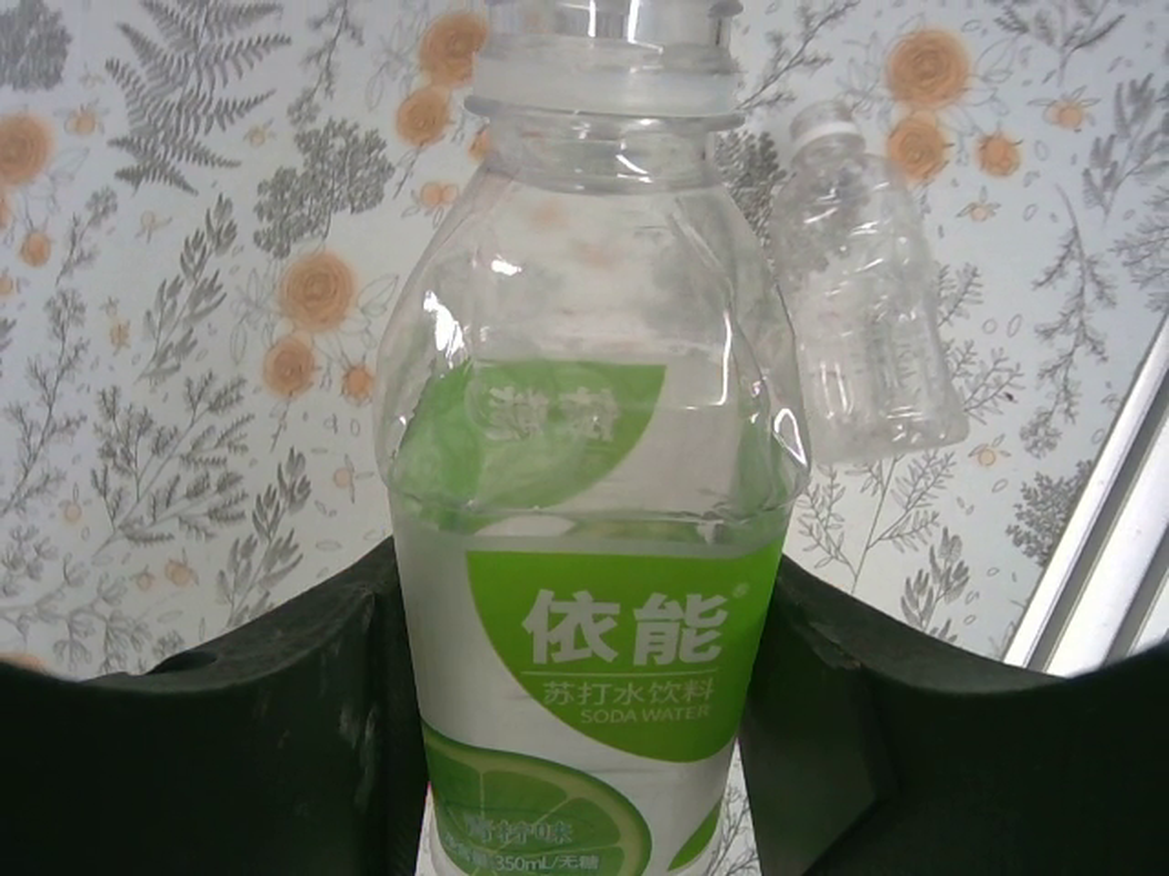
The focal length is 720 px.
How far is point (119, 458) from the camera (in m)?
0.374
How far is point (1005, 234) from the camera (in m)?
0.341
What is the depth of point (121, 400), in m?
0.376
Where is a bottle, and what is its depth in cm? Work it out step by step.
Pixel: (853, 263)
Endpoints: (821, 102), (893, 454)
Apparent span = √((893 - 821)² + (454 - 102)²) = 359 px
Actual span ≈ 16.4 cm
Distance from the camera = focal length · actual span / apparent span = 720 · 16.4 / 359 = 32.9 cm
